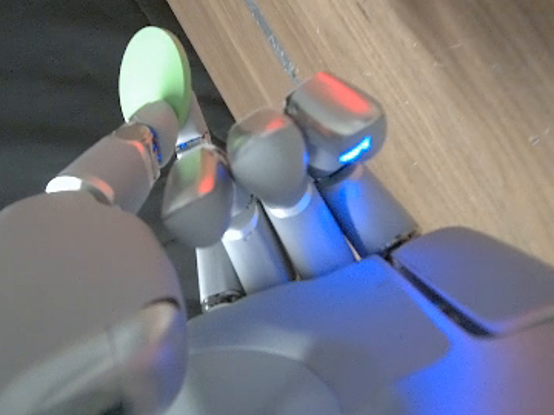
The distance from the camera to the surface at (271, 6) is 364 mm.
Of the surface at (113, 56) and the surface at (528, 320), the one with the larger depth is the surface at (113, 56).
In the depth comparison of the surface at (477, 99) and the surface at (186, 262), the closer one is the surface at (477, 99).
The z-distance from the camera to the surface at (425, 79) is 260 mm.
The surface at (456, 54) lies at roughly 232 mm from the camera.
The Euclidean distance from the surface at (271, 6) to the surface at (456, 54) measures 207 mm.
